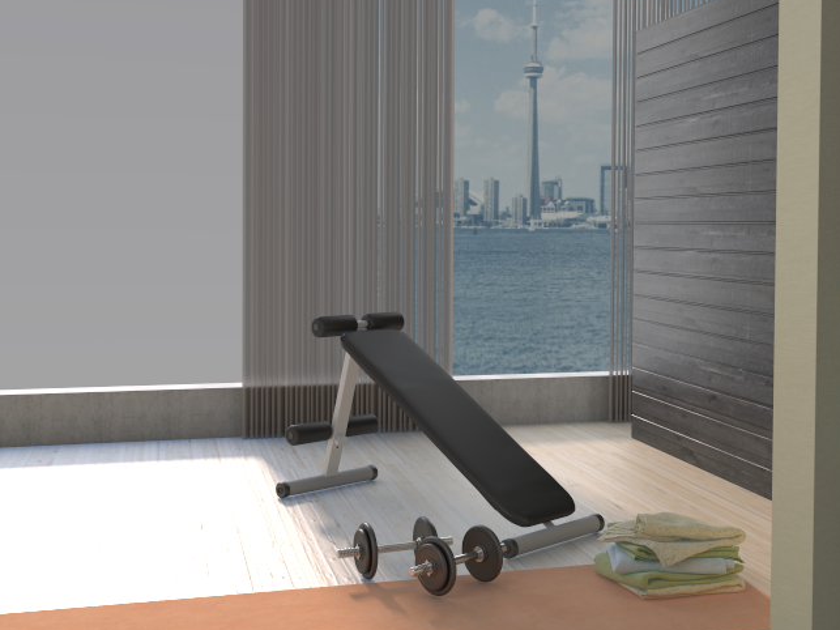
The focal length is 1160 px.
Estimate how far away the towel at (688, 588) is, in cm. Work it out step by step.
Edge pixels: (630, 591), (745, 584)
True size: about 36.3 cm
Size in pixels = sqrt((745 - 630)^2 + (591 - 584)^2) = 115 px
Depth = focal length * true size / size in pixels = 1160 * 36.3 / 115 = 366.2 cm
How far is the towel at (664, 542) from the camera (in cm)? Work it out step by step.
Edge pixels: (612, 522), (734, 550)
True size: about 39.4 cm
Size in pixels = sqrt((734 - 612)^2 + (550 - 522)^2) = 125 px
Depth = focal length * true size / size in pixels = 1160 * 39.4 / 125 = 365.6 cm
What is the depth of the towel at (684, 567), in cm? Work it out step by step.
Edge pixels: (607, 554), (732, 570)
True size: about 39.8 cm
Size in pixels = sqrt((732 - 607)^2 + (570 - 554)^2) = 126 px
Depth = focal length * true size / size in pixels = 1160 * 39.8 / 126 = 366.4 cm
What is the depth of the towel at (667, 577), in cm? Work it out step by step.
Edge pixels: (595, 567), (739, 577)
True size: about 45.6 cm
Size in pixels = sqrt((739 - 595)^2 + (577 - 567)^2) = 144 px
Depth = focal length * true size / size in pixels = 1160 * 45.6 / 144 = 367.3 cm
